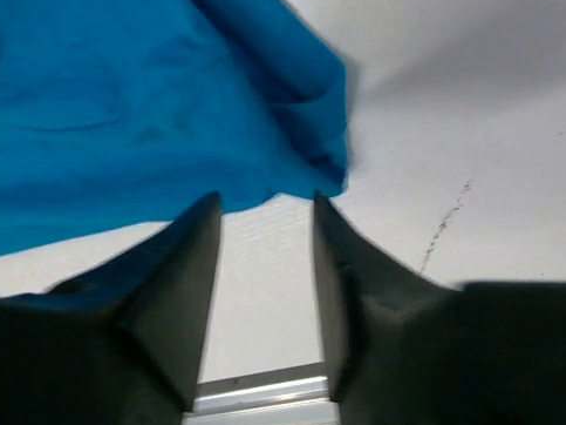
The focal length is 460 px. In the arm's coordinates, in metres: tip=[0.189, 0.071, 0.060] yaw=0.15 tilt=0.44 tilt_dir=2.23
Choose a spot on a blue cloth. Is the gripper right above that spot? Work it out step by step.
Blue cloth: pixel (86, 90)
Spot straight below the gripper: (292, 146)
Offset right in the image: about -0.093 m
Offset up in the image: about 0.014 m
Image right, in the arm's axes = (cos(yaw), sin(yaw)) = (cos(0.15), sin(0.15)) = (0.989, 0.149)
Image up, in the arm's axes = (-sin(yaw), cos(yaw)) = (-0.149, 0.989)
Move = offset right * image right + offset up * image up = -0.093 * (0.989, 0.149) + 0.014 * (-0.149, 0.989) = (-0.094, 0.000) m
Goal = tip + move = (0.189, 0.071) + (-0.094, 0.000) = (0.095, 0.071) m
Distance to move = sqrt((-0.094)^2 + 0.000^2) = 0.094 m
Lined up (within 0.02 m)? 0.094 >= 0.02, so no
